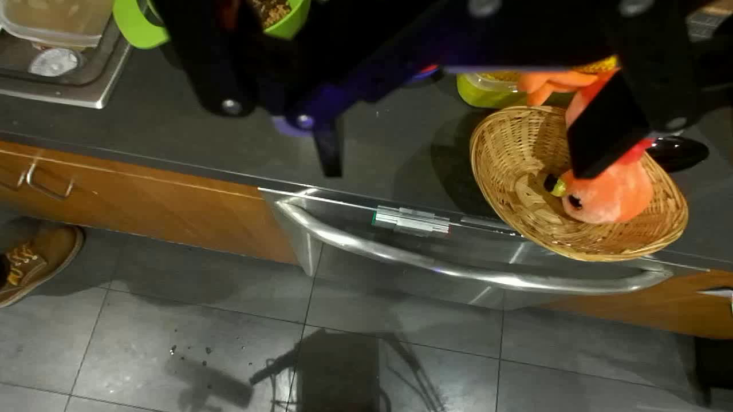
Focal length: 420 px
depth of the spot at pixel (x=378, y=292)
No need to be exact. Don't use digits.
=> One hundred twenty-eight centimetres
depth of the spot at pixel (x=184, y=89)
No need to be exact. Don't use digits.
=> Fifty-five centimetres
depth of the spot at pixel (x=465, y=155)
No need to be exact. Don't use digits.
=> Fifty-four centimetres
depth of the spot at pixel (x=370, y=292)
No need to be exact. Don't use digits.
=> One hundred twenty-eight centimetres
